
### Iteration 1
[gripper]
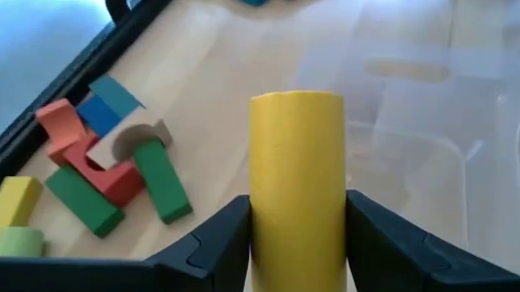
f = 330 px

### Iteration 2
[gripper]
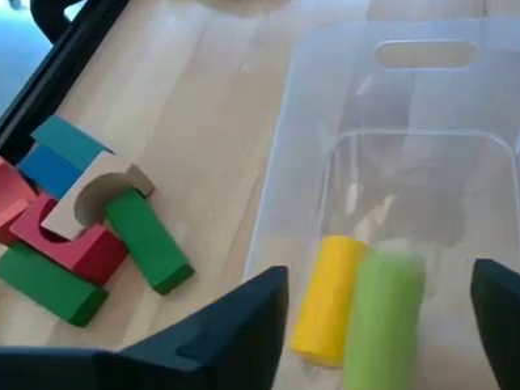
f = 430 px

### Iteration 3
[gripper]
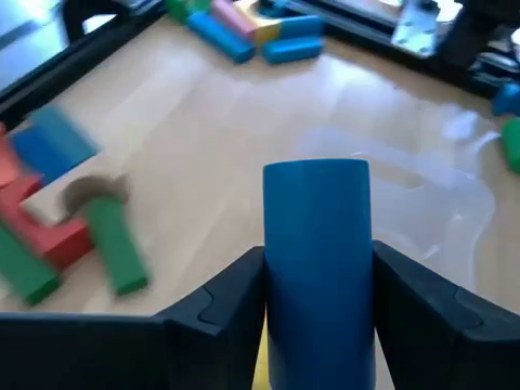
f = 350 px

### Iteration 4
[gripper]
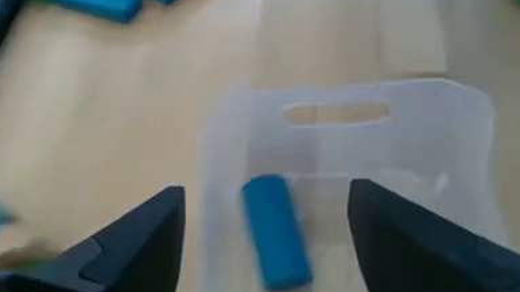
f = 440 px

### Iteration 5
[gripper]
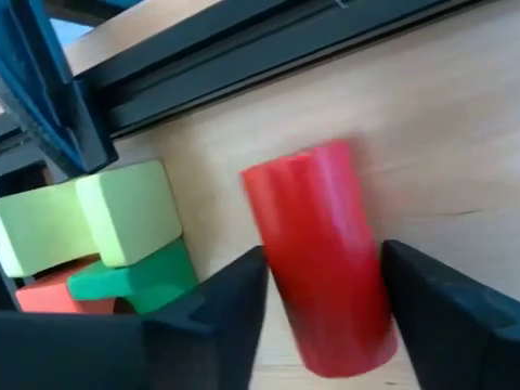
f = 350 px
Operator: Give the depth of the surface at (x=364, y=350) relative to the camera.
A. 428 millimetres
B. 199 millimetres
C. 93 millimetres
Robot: C. 93 millimetres
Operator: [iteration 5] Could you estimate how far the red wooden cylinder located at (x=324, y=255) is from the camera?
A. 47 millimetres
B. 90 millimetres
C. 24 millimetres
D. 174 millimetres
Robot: B. 90 millimetres
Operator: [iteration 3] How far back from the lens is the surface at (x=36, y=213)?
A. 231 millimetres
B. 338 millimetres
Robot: A. 231 millimetres
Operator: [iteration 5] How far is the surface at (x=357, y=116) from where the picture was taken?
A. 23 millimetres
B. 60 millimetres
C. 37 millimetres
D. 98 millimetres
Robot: D. 98 millimetres
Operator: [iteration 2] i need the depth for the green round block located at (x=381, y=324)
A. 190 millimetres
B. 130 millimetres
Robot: A. 190 millimetres
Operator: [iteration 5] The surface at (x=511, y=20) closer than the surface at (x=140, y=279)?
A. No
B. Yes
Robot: B. Yes
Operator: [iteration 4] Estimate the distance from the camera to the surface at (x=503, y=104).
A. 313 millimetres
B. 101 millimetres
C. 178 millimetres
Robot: A. 313 millimetres
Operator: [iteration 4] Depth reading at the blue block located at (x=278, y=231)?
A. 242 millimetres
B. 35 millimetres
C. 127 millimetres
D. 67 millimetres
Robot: A. 242 millimetres
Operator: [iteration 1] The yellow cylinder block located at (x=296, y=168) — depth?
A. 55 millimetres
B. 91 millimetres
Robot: B. 91 millimetres
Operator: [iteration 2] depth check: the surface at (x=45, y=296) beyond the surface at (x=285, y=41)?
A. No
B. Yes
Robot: A. No
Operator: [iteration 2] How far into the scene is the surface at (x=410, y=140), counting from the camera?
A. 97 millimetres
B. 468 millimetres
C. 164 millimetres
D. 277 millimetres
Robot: D. 277 millimetres
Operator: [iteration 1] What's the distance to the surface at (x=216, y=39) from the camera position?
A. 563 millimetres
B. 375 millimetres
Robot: B. 375 millimetres
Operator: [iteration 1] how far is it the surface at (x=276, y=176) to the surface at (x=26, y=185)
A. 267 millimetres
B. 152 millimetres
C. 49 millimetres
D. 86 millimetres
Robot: A. 267 millimetres
